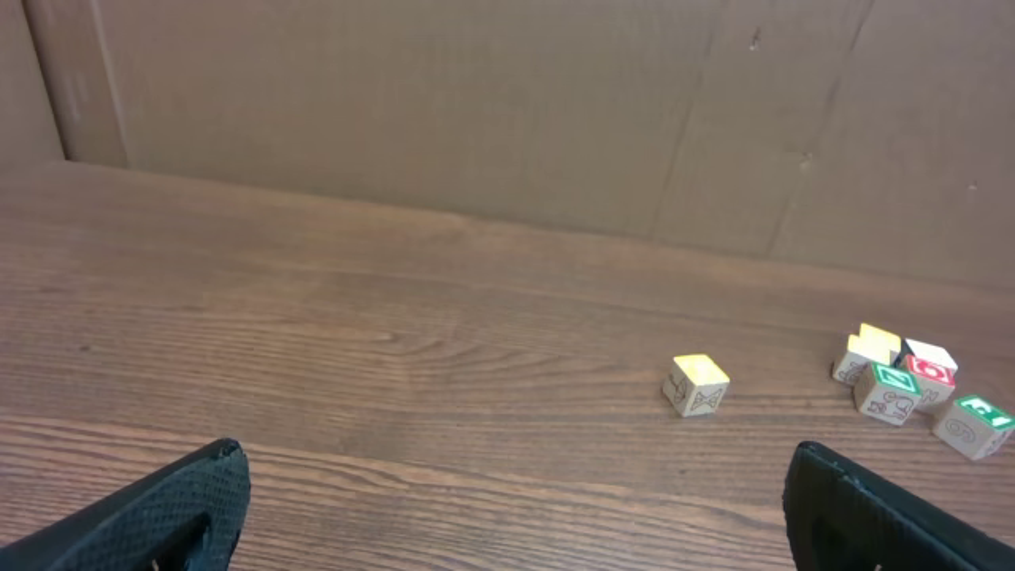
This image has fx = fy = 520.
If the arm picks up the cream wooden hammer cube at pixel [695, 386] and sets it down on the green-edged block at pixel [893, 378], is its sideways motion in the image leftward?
no

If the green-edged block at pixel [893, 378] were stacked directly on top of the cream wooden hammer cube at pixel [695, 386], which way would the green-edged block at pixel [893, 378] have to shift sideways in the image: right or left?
left

